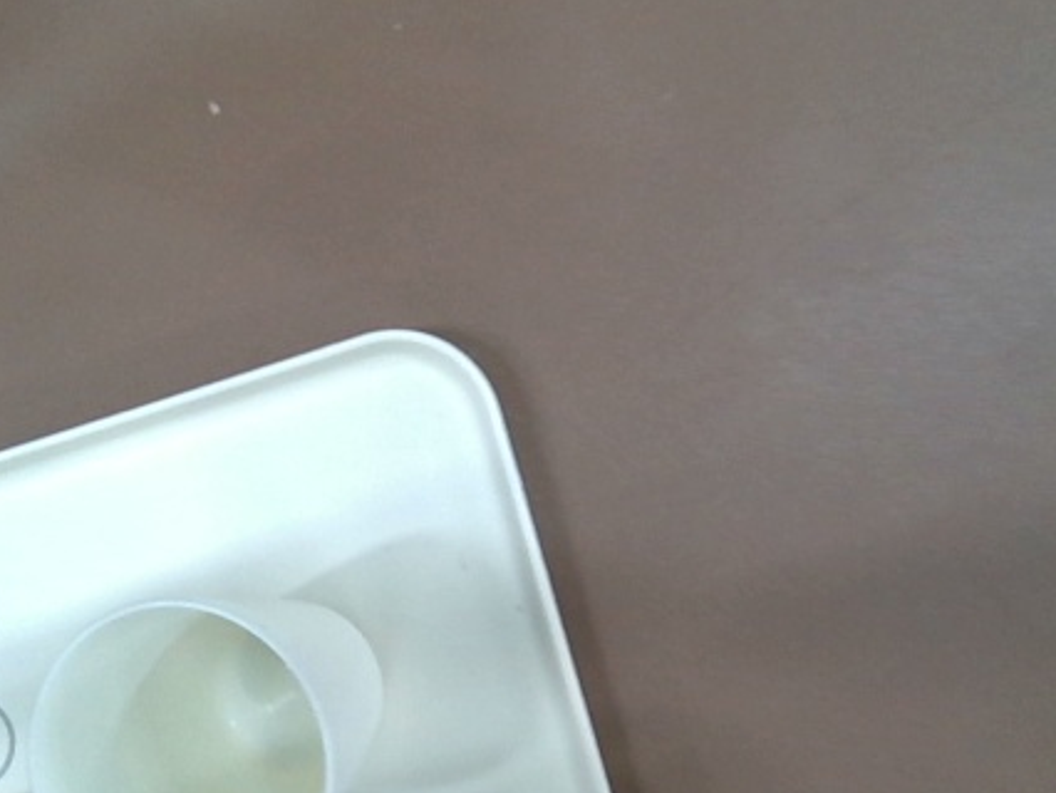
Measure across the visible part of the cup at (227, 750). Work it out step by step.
Real size ≈ 7.7 cm
Edges: (38, 696), (345, 785)
Size in the image = sqrt((345 - 38)^2 + (785 - 696)^2) = 320 px
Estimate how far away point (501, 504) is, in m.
0.298
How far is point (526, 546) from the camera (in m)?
0.292
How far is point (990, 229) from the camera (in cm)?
28.4
